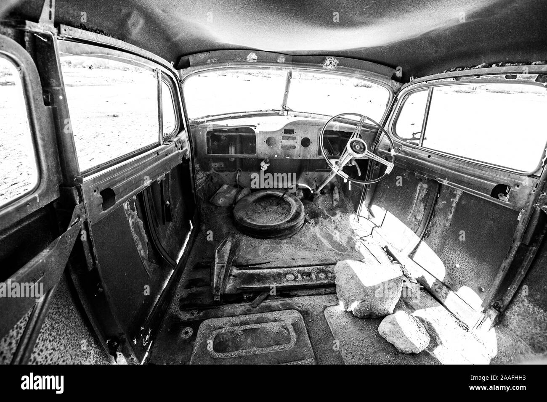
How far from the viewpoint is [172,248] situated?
262 cm

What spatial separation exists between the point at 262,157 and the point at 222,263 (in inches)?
70.5

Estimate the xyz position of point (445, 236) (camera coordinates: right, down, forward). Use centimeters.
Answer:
(157, 33, 246)

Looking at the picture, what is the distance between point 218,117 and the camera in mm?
3770

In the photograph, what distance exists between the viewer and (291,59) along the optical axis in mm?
3041

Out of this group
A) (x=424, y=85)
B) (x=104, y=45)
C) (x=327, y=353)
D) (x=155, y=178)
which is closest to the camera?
(x=104, y=45)

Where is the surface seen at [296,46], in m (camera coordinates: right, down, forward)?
(0.23, -1.53, 2.64)

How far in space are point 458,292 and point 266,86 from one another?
328 cm

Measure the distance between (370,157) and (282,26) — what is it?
5.18 feet

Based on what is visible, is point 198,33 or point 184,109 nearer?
point 198,33

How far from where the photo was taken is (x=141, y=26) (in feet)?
5.95

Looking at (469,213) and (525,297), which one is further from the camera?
(469,213)

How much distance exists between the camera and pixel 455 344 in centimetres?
195

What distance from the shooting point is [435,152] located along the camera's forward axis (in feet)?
8.54

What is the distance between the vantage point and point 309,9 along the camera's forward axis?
179cm

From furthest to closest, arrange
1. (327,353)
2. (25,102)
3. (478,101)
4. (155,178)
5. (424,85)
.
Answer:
(478,101) > (424,85) > (155,178) > (327,353) > (25,102)

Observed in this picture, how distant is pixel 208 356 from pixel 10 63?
1831 mm

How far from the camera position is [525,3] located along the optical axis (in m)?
1.48

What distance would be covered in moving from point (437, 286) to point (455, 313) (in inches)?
9.8

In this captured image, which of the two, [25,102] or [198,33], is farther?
[198,33]

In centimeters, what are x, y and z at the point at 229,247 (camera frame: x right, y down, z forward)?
(-47, 49, 282)

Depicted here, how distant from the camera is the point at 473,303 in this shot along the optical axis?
2.09m
